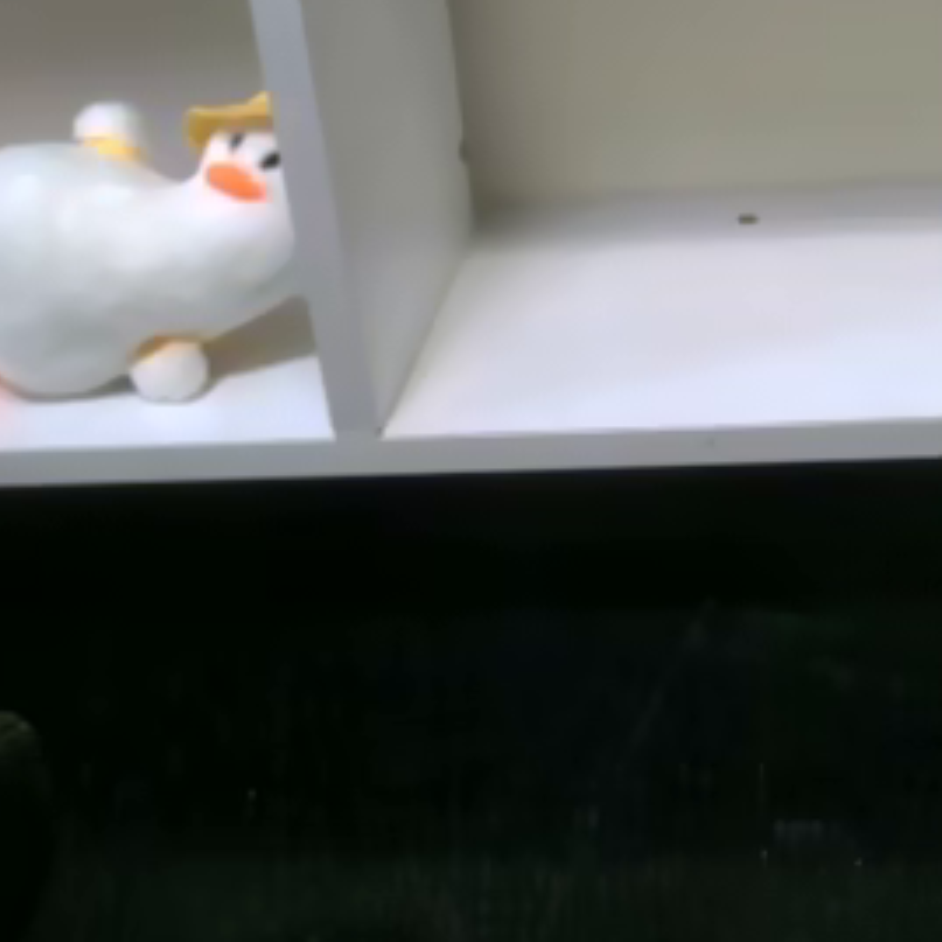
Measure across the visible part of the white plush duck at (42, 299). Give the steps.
Actual size ≈ 7.5 cm
Edges: (33, 145), (49, 393)
Apparent size = √((49 - 33)² + (393 - 145)²) = 249 px
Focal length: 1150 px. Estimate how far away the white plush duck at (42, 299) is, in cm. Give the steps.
Distance from the camera = focal length × actual size / apparent size = 1150 × 7.5 / 249 = 34.6 cm
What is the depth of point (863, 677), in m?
0.346
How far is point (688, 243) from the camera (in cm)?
43.5
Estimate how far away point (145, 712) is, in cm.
35.8
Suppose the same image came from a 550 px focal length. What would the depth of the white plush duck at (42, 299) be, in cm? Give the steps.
Distance from the camera = focal length × actual size / apparent size = 550 × 7.5 / 249 = 16.6 cm
